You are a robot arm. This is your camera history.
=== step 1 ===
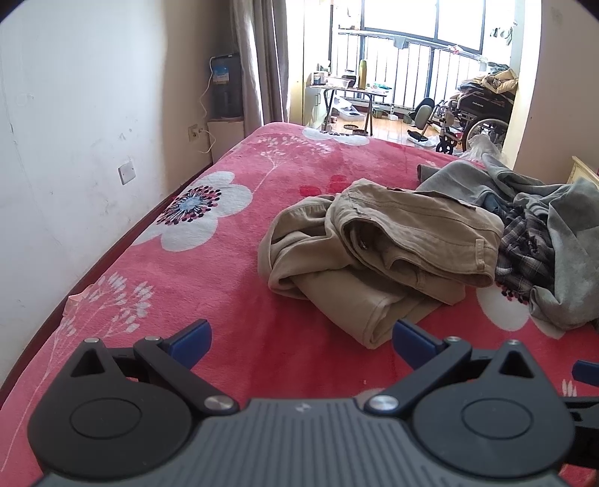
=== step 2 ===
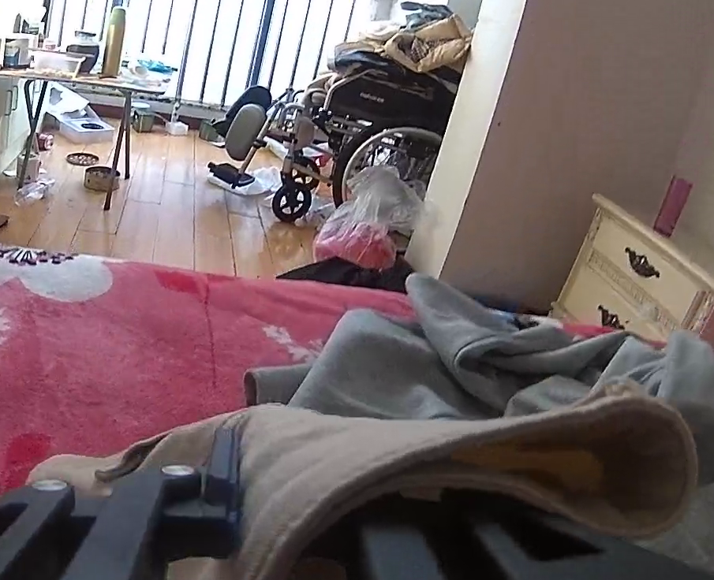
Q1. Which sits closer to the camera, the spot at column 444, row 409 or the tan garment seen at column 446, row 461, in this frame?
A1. the tan garment seen at column 446, row 461

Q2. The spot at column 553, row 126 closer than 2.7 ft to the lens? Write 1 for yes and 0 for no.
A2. 0

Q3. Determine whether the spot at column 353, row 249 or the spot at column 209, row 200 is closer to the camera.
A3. the spot at column 353, row 249

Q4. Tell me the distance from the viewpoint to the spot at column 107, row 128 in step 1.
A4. 2.8 ft

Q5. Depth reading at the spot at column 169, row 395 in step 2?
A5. 1.5 ft

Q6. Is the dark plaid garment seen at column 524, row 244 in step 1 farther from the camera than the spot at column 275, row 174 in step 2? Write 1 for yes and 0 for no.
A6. 0

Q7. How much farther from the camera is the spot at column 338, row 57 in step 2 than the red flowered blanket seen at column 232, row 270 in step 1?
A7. 5.0 ft

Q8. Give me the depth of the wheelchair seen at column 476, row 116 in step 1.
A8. 5.3 ft

